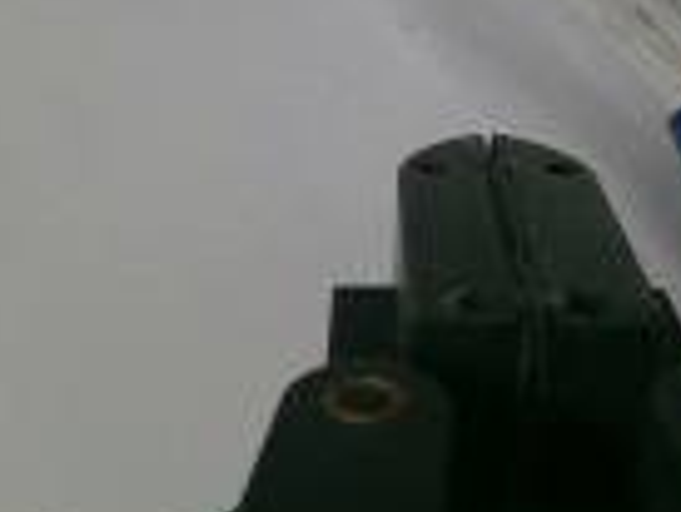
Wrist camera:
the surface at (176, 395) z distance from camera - 15.6cm
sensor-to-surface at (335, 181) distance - 15.8cm
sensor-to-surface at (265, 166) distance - 16.4cm
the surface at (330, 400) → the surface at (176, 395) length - 8.7cm
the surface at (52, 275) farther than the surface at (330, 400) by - 9.8cm
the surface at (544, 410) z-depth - 7.7cm
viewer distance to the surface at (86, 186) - 17.4cm
